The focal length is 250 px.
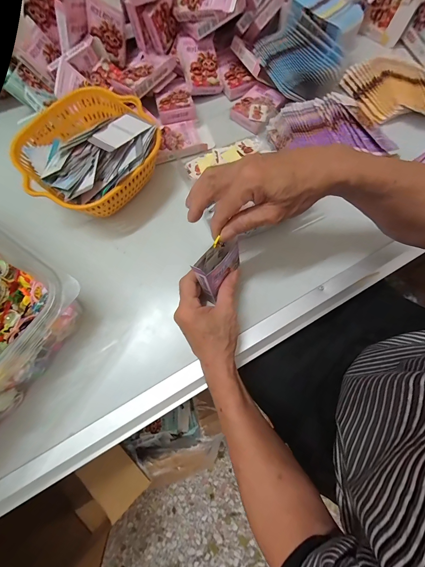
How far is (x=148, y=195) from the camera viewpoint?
0.439 m

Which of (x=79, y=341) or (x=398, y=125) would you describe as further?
(x=398, y=125)

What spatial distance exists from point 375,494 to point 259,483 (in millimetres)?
112

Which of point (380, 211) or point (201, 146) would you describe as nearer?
point (380, 211)

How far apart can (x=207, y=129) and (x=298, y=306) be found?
372mm

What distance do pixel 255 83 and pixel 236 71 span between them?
59mm

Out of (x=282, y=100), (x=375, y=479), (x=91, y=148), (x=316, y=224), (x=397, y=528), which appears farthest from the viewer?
(x=282, y=100)

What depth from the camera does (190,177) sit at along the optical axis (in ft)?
1.484

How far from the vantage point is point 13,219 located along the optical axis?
54.8cm

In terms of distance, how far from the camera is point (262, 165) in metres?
0.236

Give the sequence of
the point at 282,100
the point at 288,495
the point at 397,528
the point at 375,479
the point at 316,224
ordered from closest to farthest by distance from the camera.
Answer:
the point at 397,528 → the point at 375,479 → the point at 288,495 → the point at 316,224 → the point at 282,100

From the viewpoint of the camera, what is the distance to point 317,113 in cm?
44.7

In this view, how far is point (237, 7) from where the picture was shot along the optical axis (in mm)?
462

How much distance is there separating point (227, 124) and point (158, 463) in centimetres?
83.0

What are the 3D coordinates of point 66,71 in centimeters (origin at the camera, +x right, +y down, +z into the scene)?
(-25.8, -37.3, 44.4)

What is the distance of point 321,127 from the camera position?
43.7 centimetres

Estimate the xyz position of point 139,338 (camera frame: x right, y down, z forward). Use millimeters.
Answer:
(-120, 91, 411)

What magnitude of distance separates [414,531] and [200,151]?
0.533 m

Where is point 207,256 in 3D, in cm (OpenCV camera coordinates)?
(-0.6, -3.3, 30.9)

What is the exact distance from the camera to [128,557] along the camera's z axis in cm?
82.1

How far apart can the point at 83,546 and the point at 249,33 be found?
4.793 feet

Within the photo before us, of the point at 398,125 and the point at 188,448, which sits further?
the point at 188,448

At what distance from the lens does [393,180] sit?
25.4 centimetres
